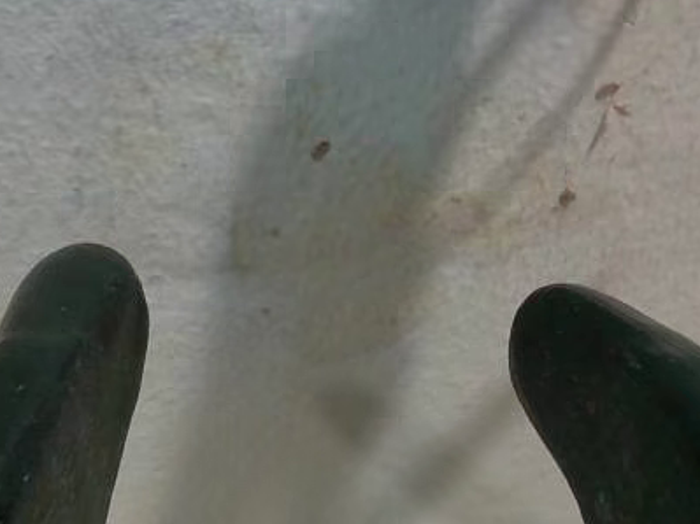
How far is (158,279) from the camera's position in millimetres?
145

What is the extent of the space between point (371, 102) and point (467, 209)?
0.040m

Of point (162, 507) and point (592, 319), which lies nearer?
point (592, 319)

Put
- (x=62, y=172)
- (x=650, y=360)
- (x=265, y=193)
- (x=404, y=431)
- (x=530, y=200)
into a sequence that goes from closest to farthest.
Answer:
(x=650, y=360), (x=62, y=172), (x=265, y=193), (x=530, y=200), (x=404, y=431)

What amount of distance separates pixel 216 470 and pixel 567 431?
11.9 centimetres

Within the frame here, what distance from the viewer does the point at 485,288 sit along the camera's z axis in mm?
186

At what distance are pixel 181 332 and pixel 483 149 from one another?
0.077 m

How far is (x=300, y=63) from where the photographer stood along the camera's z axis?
0.131m

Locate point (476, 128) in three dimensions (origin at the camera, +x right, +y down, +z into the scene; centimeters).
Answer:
(2.7, -2.8, 15.6)

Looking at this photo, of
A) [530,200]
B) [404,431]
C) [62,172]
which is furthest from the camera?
[404,431]

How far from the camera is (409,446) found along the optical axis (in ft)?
0.695

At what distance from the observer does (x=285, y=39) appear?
127mm

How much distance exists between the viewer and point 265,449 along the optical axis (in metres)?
0.190

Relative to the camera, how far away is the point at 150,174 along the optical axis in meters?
0.131

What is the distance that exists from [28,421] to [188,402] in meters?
0.111

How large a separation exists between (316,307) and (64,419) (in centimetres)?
10.5

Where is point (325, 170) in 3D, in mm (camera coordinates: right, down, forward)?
(-5, -19, 147)

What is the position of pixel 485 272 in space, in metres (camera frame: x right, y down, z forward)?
(0.034, 0.003, 0.182)

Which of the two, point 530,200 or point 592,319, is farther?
point 530,200

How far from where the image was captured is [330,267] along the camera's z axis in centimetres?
16.2

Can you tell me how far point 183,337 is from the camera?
15.6cm

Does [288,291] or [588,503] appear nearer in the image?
[588,503]
